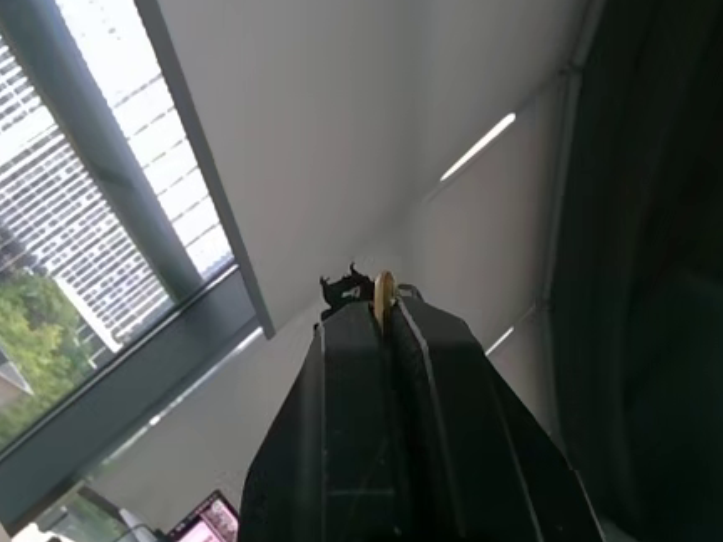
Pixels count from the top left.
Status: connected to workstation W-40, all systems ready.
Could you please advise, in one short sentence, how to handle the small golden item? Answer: Please keep a steady, gentle hold on it so it doesn't slip.
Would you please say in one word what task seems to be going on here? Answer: Grasping
How far is the spot near <384, 290> from me, looking through this camera? Answer in centimetres. Answer: 10.3 cm.
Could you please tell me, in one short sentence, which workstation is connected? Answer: The connected workstation is W-40.
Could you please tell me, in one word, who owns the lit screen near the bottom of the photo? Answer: Unknown
